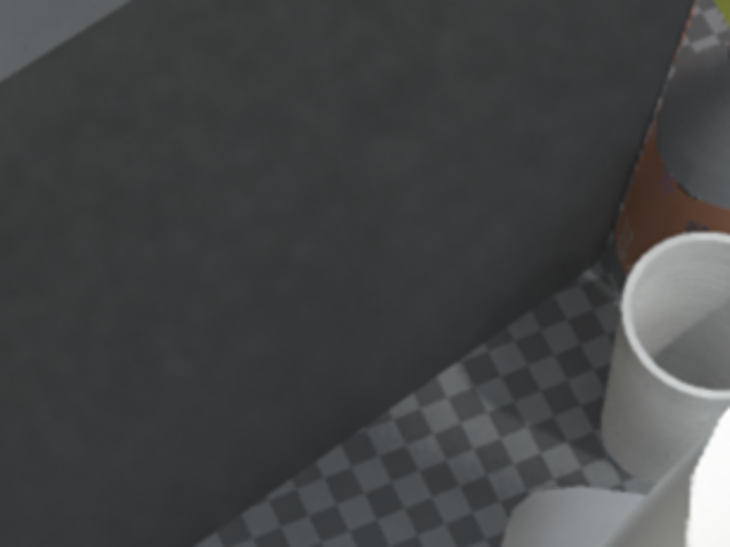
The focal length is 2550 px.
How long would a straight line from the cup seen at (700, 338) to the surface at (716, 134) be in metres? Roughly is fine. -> 0.11
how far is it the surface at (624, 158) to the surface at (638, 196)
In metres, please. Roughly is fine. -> 0.04
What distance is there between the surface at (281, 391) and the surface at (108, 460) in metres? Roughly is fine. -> 0.09
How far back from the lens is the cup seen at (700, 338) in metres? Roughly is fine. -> 1.00
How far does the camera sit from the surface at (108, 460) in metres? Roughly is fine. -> 0.85
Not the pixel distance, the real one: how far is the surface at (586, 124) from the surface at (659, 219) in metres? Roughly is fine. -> 0.10
